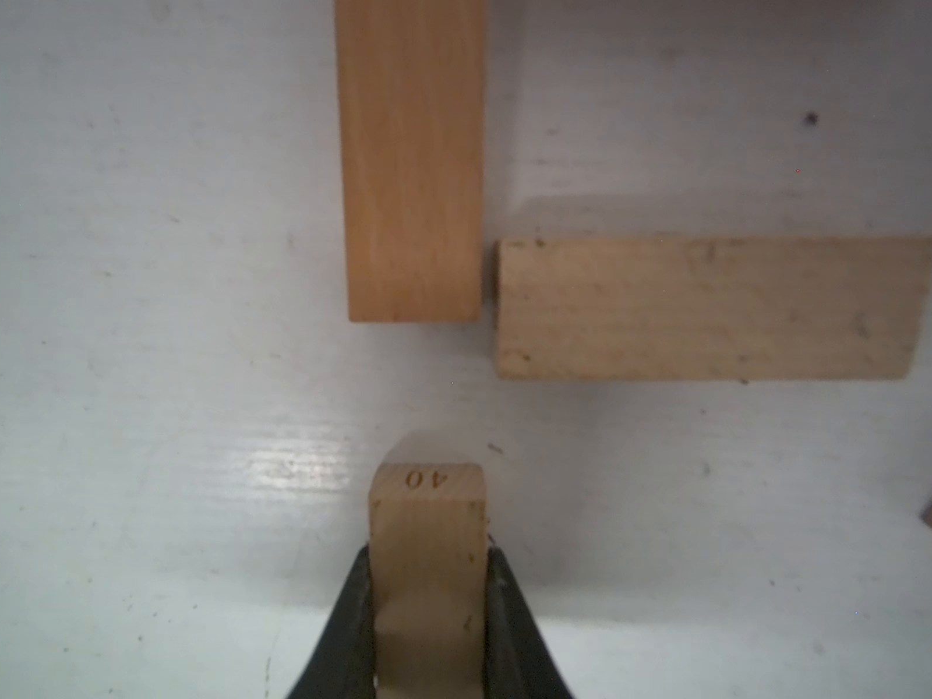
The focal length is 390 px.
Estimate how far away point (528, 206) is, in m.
0.077
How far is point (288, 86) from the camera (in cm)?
7.4
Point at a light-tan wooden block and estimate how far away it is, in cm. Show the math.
Pixel: (629, 309)
Edges: (716, 239), (716, 379)
Span in pixels = 379 - 239 = 140 px
Actual span ~ 2.3 cm
Distance from the camera = focal length * actual span / span in pixels = 390 * 2.3 / 140 = 6.4 cm
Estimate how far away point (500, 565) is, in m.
0.086
